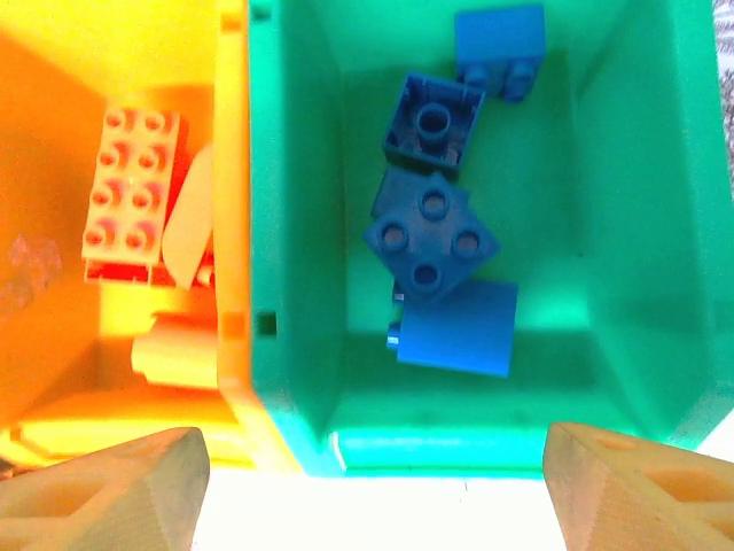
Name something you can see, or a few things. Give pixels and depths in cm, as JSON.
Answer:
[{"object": "green bin", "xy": [648, 194], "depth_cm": 12.7}]

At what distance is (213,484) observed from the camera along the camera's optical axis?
7.90 inches

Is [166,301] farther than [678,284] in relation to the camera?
Yes

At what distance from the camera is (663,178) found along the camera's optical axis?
119 millimetres

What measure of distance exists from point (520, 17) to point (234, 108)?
4.20 inches

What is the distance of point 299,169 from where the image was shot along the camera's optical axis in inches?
5.25

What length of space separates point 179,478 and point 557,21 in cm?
18.9

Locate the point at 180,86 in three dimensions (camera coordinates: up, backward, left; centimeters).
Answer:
(8.7, -20.5, 8.8)

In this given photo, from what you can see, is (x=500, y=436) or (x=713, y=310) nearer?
(x=713, y=310)

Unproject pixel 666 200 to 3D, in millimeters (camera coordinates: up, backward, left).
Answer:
(20, -117, -78)

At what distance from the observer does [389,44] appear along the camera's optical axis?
0.180m

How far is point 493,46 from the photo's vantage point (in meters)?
0.159

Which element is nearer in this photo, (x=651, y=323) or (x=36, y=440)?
(x=651, y=323)

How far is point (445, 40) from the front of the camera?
0.584 ft

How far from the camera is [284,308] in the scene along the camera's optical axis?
0.389 ft

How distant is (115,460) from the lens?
75 mm

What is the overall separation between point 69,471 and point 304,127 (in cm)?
10.6

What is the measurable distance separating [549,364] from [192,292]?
0.157 meters
